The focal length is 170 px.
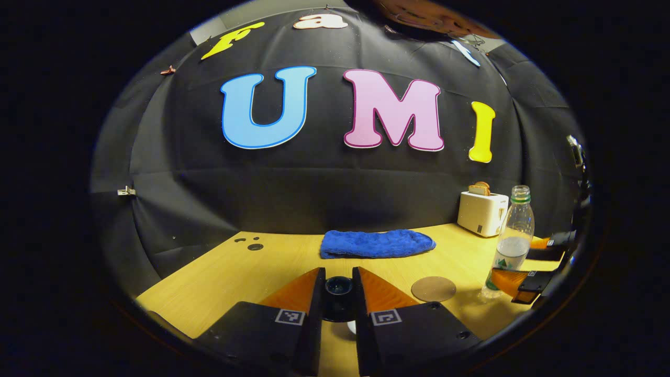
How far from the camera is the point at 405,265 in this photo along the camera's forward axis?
356 millimetres

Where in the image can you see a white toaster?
(481, 211)

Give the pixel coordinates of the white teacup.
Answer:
(351, 328)

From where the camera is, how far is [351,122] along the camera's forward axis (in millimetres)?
430

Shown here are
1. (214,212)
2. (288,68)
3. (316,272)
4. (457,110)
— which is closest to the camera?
(316,272)

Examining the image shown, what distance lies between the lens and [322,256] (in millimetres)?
420

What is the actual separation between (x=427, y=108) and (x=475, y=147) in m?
0.260

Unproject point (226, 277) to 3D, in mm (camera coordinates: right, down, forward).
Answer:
(-253, 230, 282)

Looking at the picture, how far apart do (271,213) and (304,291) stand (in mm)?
471

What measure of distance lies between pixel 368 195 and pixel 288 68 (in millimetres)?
525

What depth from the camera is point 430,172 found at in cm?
48.6

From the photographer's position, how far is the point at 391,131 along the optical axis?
1.428 feet

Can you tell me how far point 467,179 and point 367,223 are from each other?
0.437 metres

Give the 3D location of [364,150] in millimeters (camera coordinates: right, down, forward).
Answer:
(84, -133, 456)

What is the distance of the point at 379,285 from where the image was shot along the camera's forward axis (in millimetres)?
104

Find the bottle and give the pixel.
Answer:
[511, 238]

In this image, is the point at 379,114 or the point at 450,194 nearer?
the point at 379,114

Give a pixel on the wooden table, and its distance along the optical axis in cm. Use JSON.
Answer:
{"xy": [235, 273], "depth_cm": 31.0}

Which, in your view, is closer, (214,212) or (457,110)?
(457,110)

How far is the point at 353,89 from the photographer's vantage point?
1.316 feet

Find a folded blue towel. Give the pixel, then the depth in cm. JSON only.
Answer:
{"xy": [377, 244], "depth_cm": 46.8}

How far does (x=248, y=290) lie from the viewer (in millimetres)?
252

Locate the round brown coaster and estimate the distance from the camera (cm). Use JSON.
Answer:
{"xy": [433, 288], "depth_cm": 23.2}
